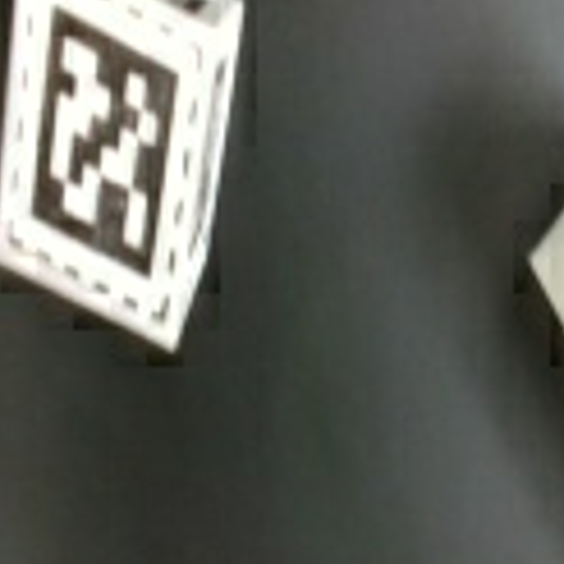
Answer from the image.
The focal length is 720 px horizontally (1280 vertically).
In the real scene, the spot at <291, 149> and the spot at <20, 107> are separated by five centimetres, point to point.
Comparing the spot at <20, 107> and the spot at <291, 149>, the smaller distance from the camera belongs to the spot at <20, 107>.
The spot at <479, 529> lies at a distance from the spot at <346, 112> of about six centimetres.
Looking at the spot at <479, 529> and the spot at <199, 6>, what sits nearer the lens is the spot at <199, 6>.
